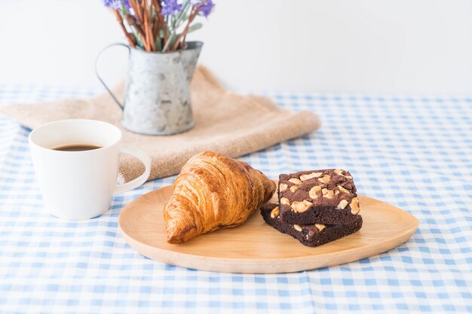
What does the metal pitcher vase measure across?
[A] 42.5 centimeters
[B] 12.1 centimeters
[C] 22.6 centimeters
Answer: [B]
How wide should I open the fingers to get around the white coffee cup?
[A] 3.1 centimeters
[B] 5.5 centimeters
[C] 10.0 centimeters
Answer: [C]
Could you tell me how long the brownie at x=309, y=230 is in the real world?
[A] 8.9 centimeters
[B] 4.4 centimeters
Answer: [A]
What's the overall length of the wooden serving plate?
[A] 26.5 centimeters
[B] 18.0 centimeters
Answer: [A]
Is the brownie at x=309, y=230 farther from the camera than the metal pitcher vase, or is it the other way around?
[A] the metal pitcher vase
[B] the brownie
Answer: [A]
